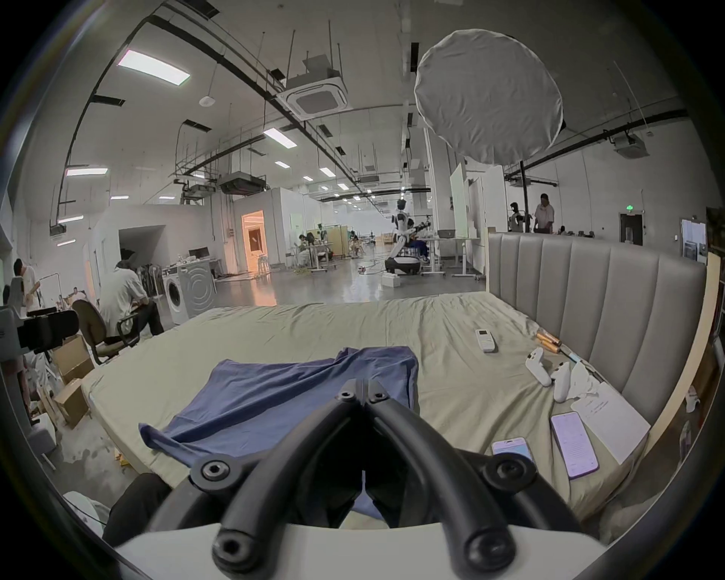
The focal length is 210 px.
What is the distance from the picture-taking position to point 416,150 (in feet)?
20.189

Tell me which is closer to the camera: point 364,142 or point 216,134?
point 216,134

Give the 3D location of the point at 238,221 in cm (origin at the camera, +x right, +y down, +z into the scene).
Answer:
(-459.6, -253.0, 682.1)

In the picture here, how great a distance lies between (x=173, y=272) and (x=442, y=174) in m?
6.418

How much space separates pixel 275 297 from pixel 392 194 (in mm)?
5652

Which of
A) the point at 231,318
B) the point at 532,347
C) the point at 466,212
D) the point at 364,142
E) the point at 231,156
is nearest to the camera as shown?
the point at 532,347

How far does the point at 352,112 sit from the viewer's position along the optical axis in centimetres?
530.0

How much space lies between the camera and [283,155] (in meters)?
6.380

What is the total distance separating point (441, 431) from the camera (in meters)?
0.341

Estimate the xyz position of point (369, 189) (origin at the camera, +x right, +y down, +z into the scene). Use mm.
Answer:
(264, -3730, 7402)

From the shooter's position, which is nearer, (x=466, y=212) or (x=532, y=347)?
(x=532, y=347)

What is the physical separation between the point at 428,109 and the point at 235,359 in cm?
157.9

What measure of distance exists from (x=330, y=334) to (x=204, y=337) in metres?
0.648

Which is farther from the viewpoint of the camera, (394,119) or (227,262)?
(227,262)

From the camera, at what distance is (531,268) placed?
67.2 centimetres

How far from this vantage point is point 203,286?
7.985 ft

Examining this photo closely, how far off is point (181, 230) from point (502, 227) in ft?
27.903

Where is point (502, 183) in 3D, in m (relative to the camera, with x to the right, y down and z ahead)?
(1.739, -1.328, 2.078)

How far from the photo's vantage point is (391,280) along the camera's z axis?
3.408 meters

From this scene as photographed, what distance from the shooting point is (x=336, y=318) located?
996mm

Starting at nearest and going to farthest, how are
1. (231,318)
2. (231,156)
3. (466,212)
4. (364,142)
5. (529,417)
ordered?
1. (529,417)
2. (231,318)
3. (466,212)
4. (231,156)
5. (364,142)

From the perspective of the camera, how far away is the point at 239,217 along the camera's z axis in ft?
22.306

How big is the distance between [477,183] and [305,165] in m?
6.174
